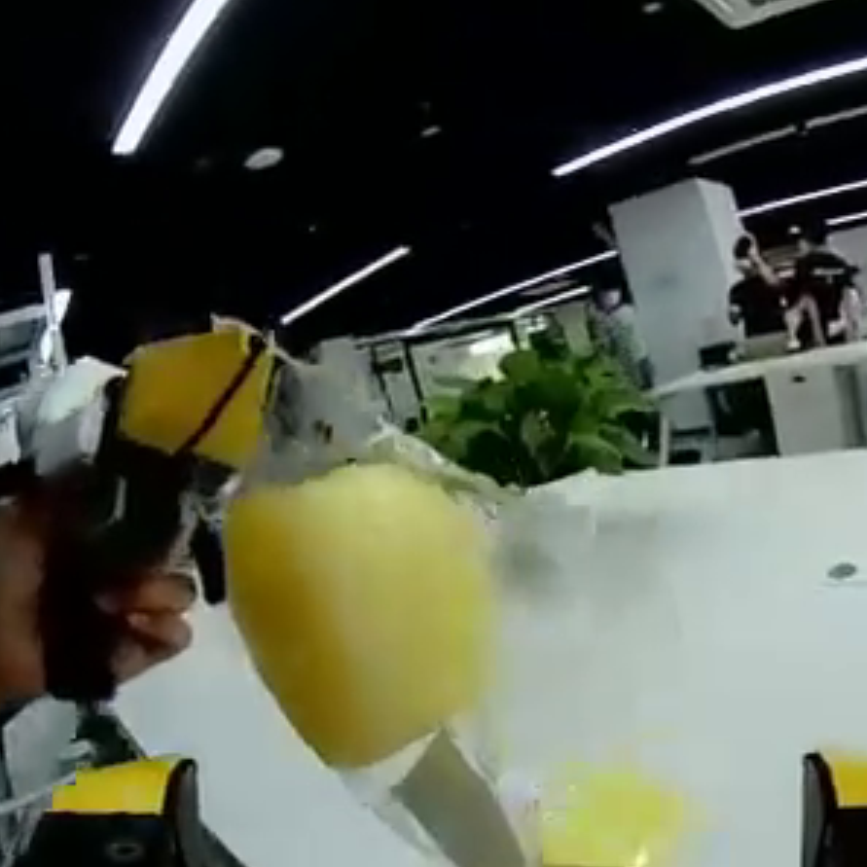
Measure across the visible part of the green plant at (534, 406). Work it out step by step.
Real size ~ 19.3 cm
Opposite edges: (525, 347), (547, 480)
Apparent size = sqrt((547 - 525)**2 + (480 - 347)**2) = 135 px
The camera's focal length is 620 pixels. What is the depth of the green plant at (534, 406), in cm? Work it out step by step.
Depth = focal length * real size / apparent size = 620 * 19.3 / 135 = 88.6 cm
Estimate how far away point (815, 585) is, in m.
0.602
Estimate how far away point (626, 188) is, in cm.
543.9
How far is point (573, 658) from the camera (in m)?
0.623
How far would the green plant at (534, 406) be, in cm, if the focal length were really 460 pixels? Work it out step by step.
Depth = focal length * real size / apparent size = 460 * 19.3 / 135 = 65.8 cm
